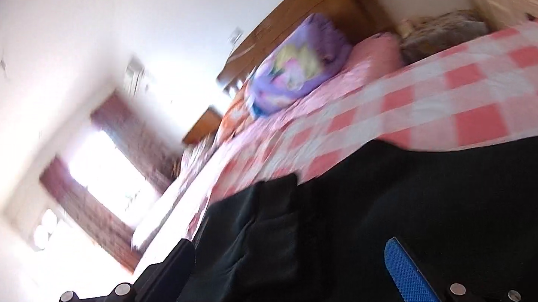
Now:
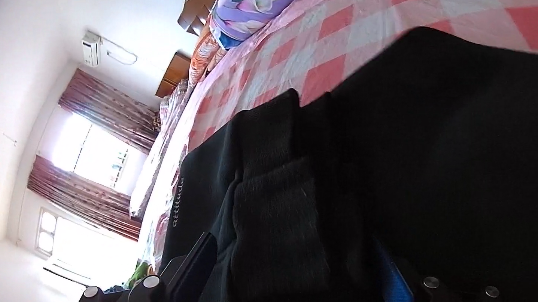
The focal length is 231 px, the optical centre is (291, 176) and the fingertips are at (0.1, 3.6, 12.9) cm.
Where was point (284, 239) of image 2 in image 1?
[275, 251]
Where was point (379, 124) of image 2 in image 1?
[344, 198]
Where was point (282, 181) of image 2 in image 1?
[279, 224]
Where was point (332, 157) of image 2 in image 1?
[312, 214]
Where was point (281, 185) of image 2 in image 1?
[278, 226]
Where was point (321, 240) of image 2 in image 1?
[295, 252]
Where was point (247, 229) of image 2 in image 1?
[252, 249]
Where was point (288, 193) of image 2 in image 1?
[281, 231]
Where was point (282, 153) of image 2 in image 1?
[282, 209]
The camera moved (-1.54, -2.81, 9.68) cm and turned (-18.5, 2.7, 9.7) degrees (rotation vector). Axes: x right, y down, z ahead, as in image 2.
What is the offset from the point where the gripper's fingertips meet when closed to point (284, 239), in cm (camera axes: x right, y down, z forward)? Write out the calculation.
In image 1: (275, 251)
Lens distortion: too large to triangulate
Estimated depth ≈ 12.7 cm
Right of the camera = (x − centre x) × depth / focal length = (284 − 291) × 12.7 / 231 = -0.4 cm
Down from the camera = (y − centre y) × depth / focal length = (239 − 176) × 12.7 / 231 = 3.5 cm
Offset = (right, down, depth) − fingertips = (-0.4, 3.5, 12.7) − (0.1, 3.6, 12.9) = (-0.5, -0.1, -0.2) cm
Between the fingers? yes
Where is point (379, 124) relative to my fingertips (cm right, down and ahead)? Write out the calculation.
In image 1: (344, 198)
Lens distortion: too large to triangulate
Estimated depth ≈ 13.8 cm
Right of the camera ≈ 5.7 cm
Down from the camera ≈ -3.3 cm
Offset = (right, down, depth) − fingertips = (5.7, -3.3, 13.8) − (0.1, 3.6, 12.9) = (5.6, -6.9, 0.9) cm
Between the fingers? no
